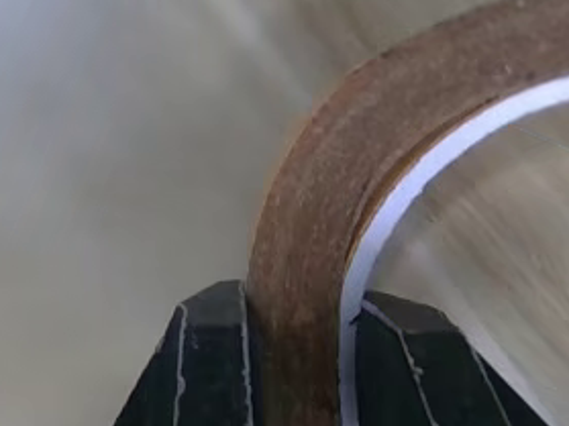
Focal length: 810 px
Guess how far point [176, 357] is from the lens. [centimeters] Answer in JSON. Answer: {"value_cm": 7.7}
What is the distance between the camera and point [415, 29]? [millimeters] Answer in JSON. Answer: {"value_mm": 125}
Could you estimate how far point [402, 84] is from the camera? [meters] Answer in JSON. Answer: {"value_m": 0.100}
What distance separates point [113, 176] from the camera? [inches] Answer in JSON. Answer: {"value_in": 4.8}
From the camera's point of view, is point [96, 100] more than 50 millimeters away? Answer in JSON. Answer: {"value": true}
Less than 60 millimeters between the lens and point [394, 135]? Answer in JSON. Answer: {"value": false}
